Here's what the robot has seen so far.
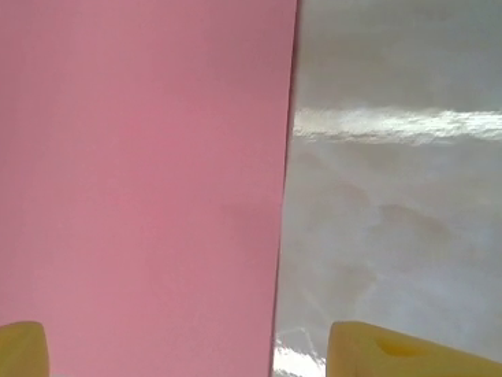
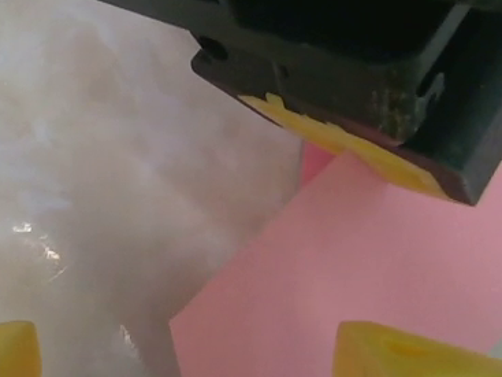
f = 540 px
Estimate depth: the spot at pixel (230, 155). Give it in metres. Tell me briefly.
I'd estimate 0.167 m.

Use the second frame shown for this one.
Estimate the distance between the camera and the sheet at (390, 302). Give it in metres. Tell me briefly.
It's roughly 0.175 m from the lens.

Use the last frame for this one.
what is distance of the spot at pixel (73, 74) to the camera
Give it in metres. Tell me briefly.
Its depth is about 0.156 m.

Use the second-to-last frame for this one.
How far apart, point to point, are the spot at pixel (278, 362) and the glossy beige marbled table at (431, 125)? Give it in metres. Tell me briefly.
That's roughly 0.094 m.

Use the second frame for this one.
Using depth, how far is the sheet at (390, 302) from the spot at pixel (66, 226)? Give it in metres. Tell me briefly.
Just about 0.101 m.

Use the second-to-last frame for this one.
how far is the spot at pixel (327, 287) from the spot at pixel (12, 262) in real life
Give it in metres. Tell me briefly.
Looks like 0.167 m.

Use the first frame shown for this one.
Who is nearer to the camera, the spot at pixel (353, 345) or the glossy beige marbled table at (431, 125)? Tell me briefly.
The spot at pixel (353, 345) is closer.

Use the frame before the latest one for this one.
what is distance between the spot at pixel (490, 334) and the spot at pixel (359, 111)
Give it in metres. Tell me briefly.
Approximately 0.071 m.

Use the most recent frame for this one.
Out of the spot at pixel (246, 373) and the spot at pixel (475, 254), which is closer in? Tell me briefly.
The spot at pixel (246, 373), it seems.

